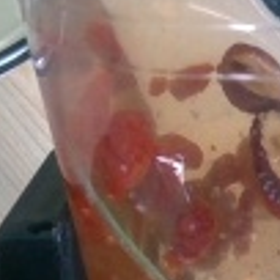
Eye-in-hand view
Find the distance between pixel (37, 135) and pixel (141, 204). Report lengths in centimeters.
21.9 cm
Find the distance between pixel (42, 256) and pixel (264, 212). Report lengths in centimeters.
2.7 cm
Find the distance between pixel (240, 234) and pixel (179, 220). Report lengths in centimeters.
0.7 cm
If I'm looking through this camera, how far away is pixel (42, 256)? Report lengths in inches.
2.9 in
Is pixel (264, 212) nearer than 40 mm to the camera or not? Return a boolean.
false
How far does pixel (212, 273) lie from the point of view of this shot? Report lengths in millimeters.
71 mm
